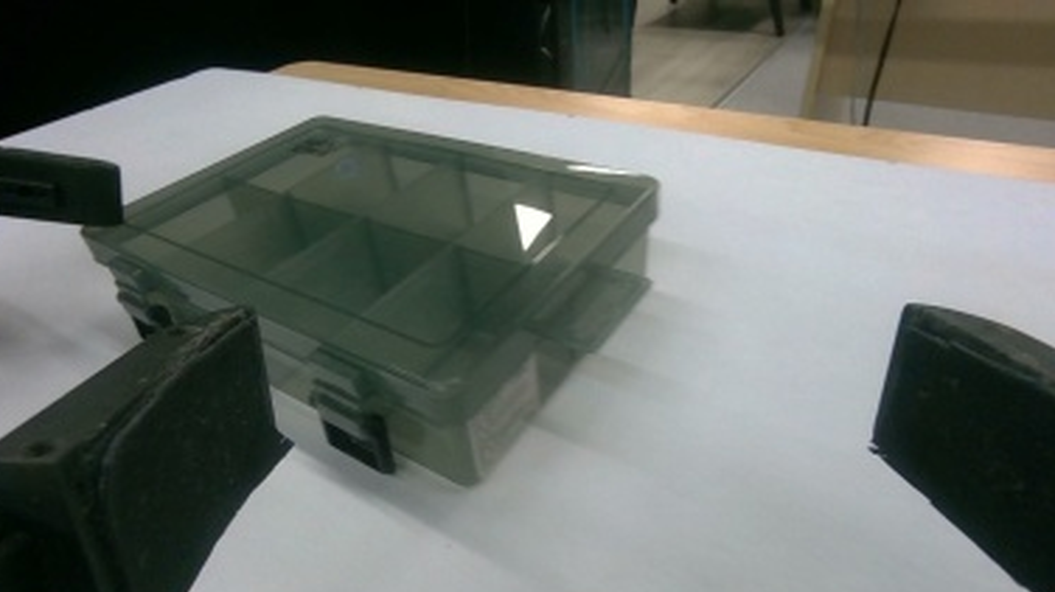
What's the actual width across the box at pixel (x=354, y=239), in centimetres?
Approx. 20.9 centimetres
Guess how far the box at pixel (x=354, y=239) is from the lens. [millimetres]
Approx. 241 millimetres
